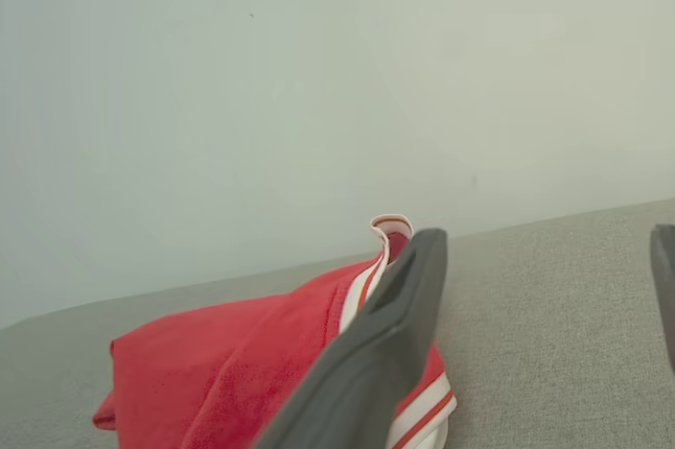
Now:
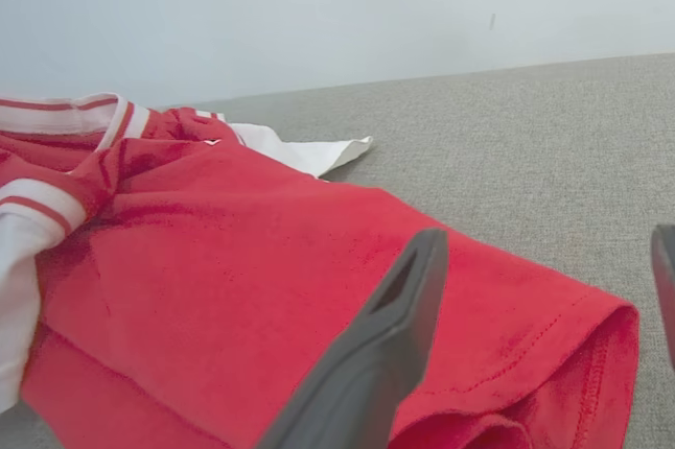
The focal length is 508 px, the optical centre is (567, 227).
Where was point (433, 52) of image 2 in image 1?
[422, 214]
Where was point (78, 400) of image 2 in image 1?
out of view
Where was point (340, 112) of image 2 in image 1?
hidden
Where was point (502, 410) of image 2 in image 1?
out of view
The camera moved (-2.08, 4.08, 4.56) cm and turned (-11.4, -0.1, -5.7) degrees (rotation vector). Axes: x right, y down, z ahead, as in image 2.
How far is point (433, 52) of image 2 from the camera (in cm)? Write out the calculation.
Match in image 1: (422, 214)
Lens distortion: small
Without the rotation = (422, 214) rotated by (11.4, 0.1, 5.7) degrees = (426, 96)
Parallax in y = 96 - 52 = 44 px
Pixels from centre = 96 - 227 = -131 px
Depth = (focal length * move down - pixels from centre * move ahead) / parallax = (508 * 4.08 - (-131) * 4.56) / 44 = (2072.64 - (-597.36)) / 44 = 2670 / 44 = 60.7 cm
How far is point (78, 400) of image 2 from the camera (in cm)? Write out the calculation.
Match in image 1: out of view, so can't triangulate
Depth by eye: about 20.2 cm
